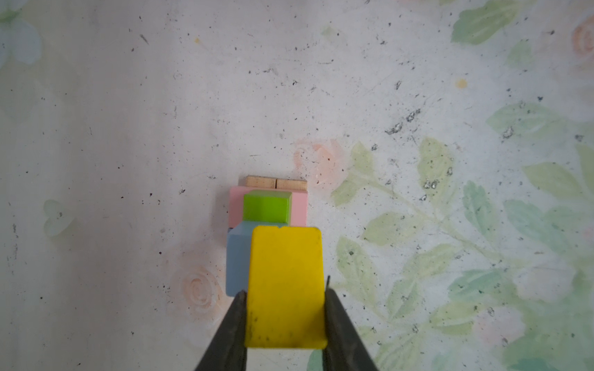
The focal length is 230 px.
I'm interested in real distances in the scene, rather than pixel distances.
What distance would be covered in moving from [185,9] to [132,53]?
0.06 m

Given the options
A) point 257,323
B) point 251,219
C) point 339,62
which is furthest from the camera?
point 339,62

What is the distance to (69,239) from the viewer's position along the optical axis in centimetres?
21.8

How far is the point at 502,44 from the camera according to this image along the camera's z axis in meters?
0.19

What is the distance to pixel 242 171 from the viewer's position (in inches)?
8.05

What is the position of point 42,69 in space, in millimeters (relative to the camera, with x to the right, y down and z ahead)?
(-244, -104, 206)

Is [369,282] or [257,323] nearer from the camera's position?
[257,323]

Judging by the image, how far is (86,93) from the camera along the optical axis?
8.10 inches

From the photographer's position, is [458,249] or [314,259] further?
[458,249]

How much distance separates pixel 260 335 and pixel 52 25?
1.031 ft

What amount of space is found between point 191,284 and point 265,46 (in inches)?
8.27

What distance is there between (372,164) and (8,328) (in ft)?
1.27

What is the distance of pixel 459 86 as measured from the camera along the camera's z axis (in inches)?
7.51

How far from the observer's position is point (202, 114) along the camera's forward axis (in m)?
0.20

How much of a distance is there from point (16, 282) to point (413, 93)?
411 mm

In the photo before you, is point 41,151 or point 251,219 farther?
point 41,151

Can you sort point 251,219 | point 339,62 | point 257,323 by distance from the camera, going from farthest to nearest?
point 339,62
point 251,219
point 257,323

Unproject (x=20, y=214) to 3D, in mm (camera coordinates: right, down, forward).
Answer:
(-274, 27, 219)

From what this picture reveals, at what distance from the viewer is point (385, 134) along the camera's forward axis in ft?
0.64

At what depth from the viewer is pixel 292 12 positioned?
19.2cm

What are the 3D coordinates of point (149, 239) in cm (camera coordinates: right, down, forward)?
(-13.8, 4.7, 21.4)

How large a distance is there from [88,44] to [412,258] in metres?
0.34

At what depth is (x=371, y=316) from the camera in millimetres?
209
